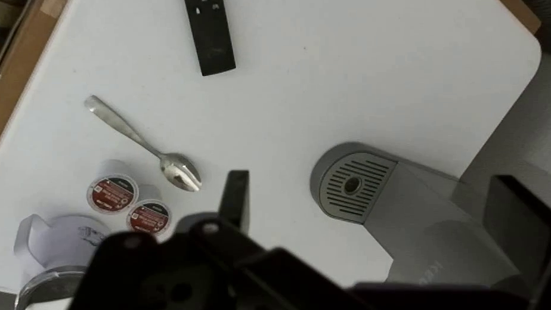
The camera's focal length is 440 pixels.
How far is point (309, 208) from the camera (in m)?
0.62
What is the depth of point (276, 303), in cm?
8.4
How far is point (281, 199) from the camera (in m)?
0.59
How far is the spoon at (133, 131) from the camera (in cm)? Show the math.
Actual size ~ 15.1 cm
Endpoints: (92, 96), (199, 188)
Apparent size = sqrt((199 - 92)**2 + (188 - 96)**2) = 141 px
Depth = focal length * actual size / apparent size = 440 * 15.1 / 141 = 47.1 cm
